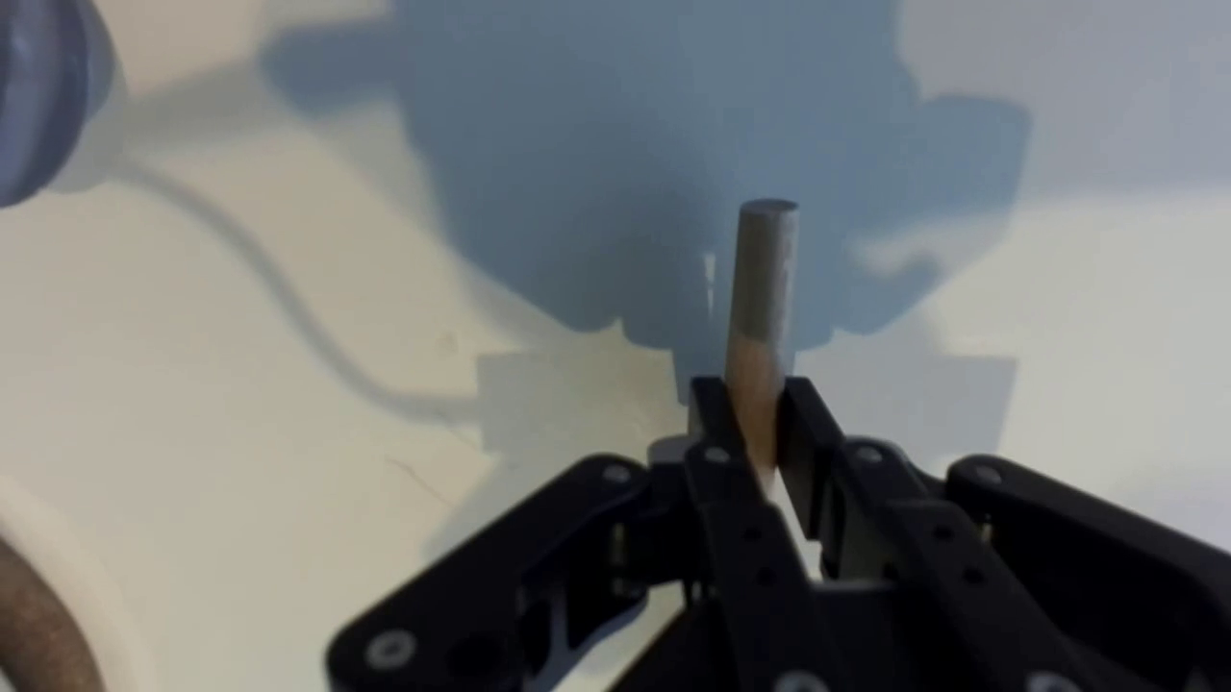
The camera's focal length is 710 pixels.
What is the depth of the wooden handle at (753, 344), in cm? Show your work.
Actual size ≈ 1.2 cm
Endpoints: (727, 342), (784, 347)
Apparent size = √((784 − 727)² + (347 − 342)²) = 57 px
Depth = focal length × actual size ÷ apparent size = 710 × 1.2 ÷ 57 = 14.9 cm
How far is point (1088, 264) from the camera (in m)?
0.170
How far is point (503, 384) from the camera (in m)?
0.179
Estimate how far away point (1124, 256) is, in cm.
16.9
